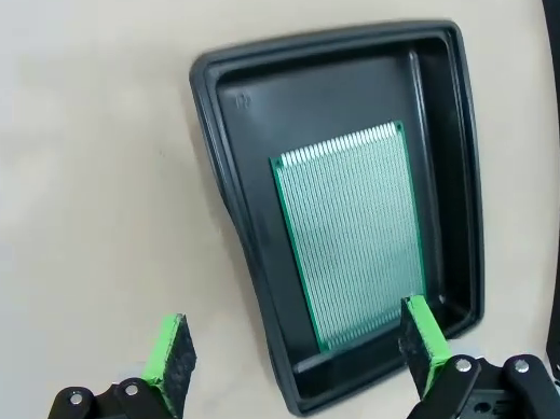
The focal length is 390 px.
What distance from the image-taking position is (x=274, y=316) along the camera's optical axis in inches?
6.74

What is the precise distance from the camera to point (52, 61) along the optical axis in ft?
0.464

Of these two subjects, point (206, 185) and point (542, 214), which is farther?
point (542, 214)

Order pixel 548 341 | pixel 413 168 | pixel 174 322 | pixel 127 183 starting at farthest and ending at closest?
pixel 548 341 → pixel 413 168 → pixel 127 183 → pixel 174 322

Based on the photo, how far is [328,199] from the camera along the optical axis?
0.199 meters

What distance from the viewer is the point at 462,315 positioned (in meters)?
0.225

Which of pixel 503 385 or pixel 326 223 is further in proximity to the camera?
pixel 326 223

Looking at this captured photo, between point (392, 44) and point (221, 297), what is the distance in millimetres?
157

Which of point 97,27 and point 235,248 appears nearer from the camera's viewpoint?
point 97,27

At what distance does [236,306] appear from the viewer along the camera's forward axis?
19.6 centimetres

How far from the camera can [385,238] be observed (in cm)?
21.7

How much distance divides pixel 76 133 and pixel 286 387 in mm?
155

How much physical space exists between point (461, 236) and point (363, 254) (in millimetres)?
61

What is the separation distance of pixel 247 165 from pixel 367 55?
0.275 feet

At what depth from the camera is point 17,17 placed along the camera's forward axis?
0.130 meters

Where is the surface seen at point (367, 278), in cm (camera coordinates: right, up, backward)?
(5.0, -4.0, -21.9)

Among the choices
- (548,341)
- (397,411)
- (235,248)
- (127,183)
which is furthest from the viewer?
(548,341)

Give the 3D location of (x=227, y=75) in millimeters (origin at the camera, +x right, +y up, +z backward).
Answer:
(-22, 55, -153)

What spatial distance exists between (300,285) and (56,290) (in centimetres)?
12.5

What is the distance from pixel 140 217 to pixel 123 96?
55 millimetres

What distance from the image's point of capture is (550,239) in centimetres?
28.3

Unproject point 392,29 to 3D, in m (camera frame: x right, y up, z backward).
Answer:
(0.050, 0.082, -0.158)

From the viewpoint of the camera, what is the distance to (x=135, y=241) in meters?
0.172
